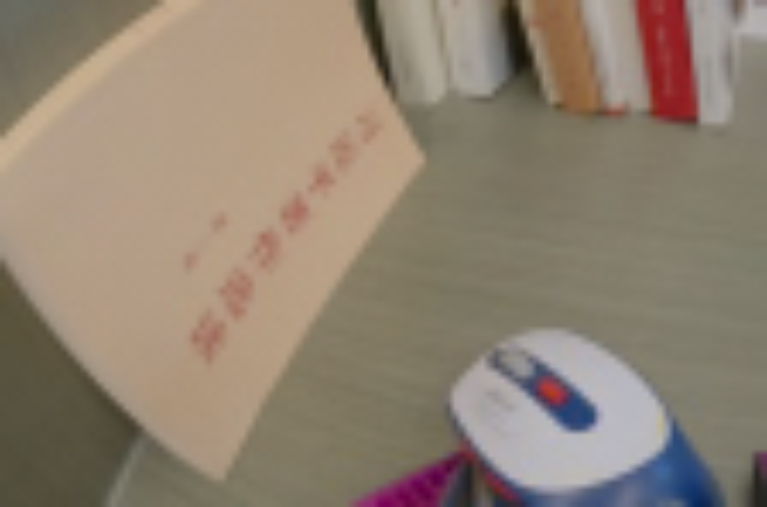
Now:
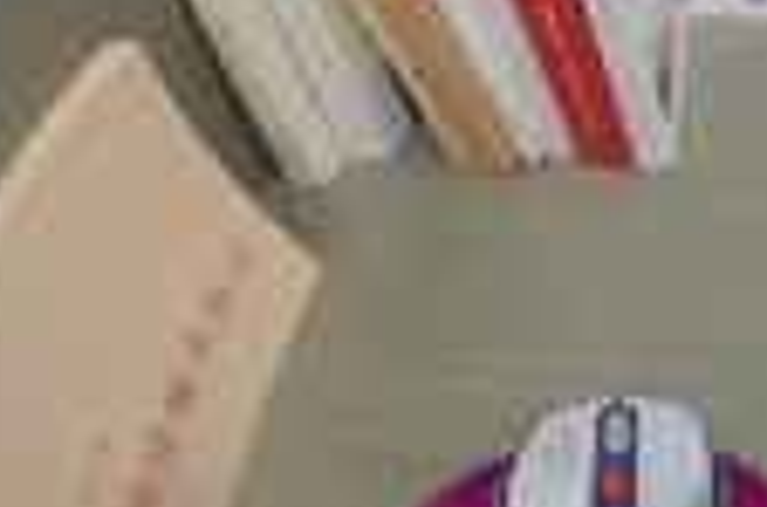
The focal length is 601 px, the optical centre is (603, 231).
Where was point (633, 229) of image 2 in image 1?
[694, 165]
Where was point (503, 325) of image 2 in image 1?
[587, 213]
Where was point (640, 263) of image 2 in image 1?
[699, 187]
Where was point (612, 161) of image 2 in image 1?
[679, 116]
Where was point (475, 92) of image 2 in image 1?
[583, 41]
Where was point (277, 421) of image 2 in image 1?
[371, 266]
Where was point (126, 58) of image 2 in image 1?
out of view
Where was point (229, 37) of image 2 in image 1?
out of view
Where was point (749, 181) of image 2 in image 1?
out of view
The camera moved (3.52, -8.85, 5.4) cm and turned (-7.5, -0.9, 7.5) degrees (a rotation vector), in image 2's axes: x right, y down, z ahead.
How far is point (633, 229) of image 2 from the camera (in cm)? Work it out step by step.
Same point in image 1: (694, 165)
Lens distortion: small
Corrected for the turn = (694, 165) rotated by (7.5, 0.9, -7.5) degrees = (691, 71)
Shift in y = 71 − 229 = -158 px
Pixels from centre = 71 − 231 = -160 px
Depth = (focal length × move down − pixels from centre × move ahead) / shift = (601 × (-8.85) − (-160) × 5.4) / (-158) = (-5318.85 − (-864)) / (-158) = -4454.85 / (-158) = 28.2 cm
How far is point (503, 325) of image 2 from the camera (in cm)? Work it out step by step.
Same point in image 1: (587, 213)
Lens distortion: small
Corrected for the turn = (587, 213) rotated by (7.5, 0.9, -7.5) degrees = (589, 135)
Shift in y = 135 − 325 = -190 px
Pixels from centre = 135 − 231 = -96 px
Depth = (focal length × move down − pixels from centre × move ahead) / shift = (601 × (-8.85) − (-96) × 5.4) / (-190) = (-5318.85 − (-518.4)) / (-190) = -4800.45 / (-190) = 25.3 cm
